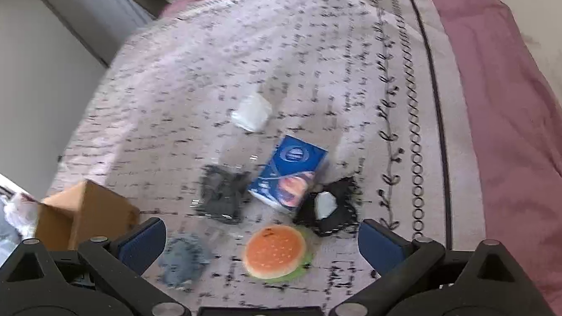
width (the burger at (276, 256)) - 0.061 m
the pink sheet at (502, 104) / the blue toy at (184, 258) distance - 0.357 m
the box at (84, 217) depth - 0.317 m
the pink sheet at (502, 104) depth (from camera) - 0.234 m
